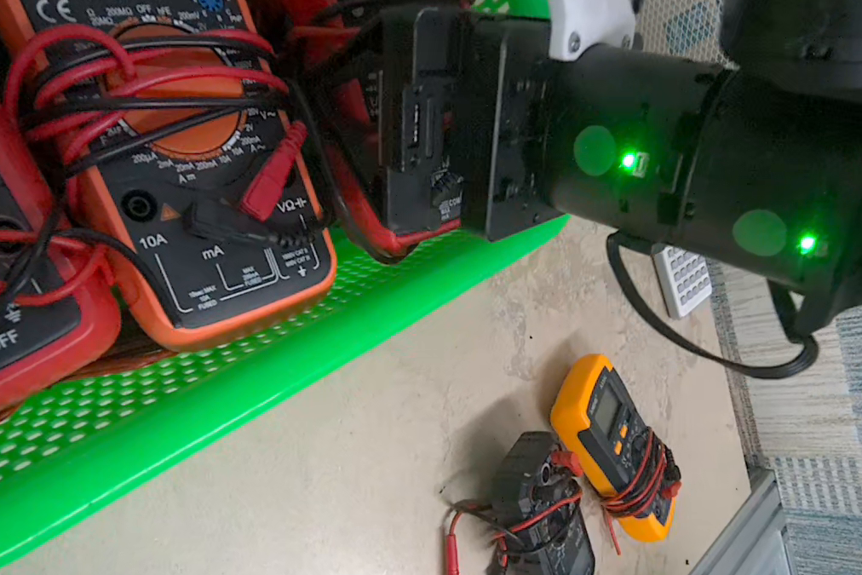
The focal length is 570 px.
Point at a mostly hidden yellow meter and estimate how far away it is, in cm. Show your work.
Pixel: (619, 449)
Opposite edges: (568, 375), (670, 528)
Size in the image = √((670 - 568)² + (528 - 375)²) = 184 px
Actual size ≈ 14.0 cm
Depth = focal length · actual size / size in the image = 570 · 14.0 / 184 = 43.4 cm
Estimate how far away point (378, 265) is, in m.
0.26
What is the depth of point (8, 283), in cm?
15.7
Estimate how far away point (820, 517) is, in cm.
67.4
